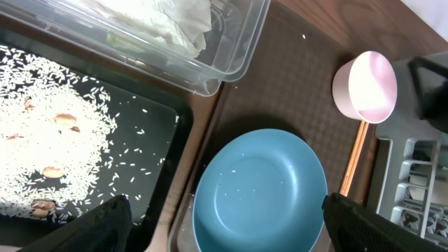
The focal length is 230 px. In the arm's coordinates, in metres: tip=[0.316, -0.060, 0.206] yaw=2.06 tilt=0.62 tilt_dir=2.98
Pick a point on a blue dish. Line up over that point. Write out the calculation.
Blue dish: pixel (262, 191)
Spot straight below the gripper: (159, 155)
Gap right in the picture ~ 0.148 m
Gap up in the picture ~ -0.057 m
Picture right, in the arm's axes = (cos(yaw), sin(yaw)) = (cos(2.06), sin(2.06)) = (-0.470, 0.883)
Picture up, in the arm's axes = (-sin(yaw), cos(yaw)) = (-0.883, -0.470)
Move = gap right * picture right + gap up * picture up = 0.148 * (-0.470, 0.883) + (-0.057) * (-0.883, -0.470) = (-0.019, 0.157) m
New position = tip + move = (0.316, -0.060) + (-0.019, 0.157) = (0.297, 0.097) m
Length of the move = sqrt((-0.019)**2 + 0.157**2) = 0.158 m
Lined up before moving (within 0.02 m)? 0.158 >= 0.02, so no
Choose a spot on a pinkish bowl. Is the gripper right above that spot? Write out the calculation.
Pinkish bowl: pixel (365, 80)
Spot straight below the gripper: (159, 155)
Gap right in the picture ~ 0.356 m
Gap up in the picture ~ 0.126 m
Picture right, in the arm's axes = (cos(yaw), sin(yaw)) = (cos(2.06), sin(2.06)) = (-0.470, 0.883)
Picture up, in the arm's axes = (-sin(yaw), cos(yaw)) = (-0.883, -0.470)
Move = gap right * picture right + gap up * picture up = 0.356 * (-0.470, 0.883) + 0.126 * (-0.883, -0.470) = (-0.279, 0.255) m
New position = tip + move = (0.316, -0.060) + (-0.279, 0.255) = (0.037, 0.195) m
Length of the move = sqrt((-0.279)**2 + 0.255**2) = 0.378 m
Lined up (within 0.02 m)? 0.378 >= 0.02, so no
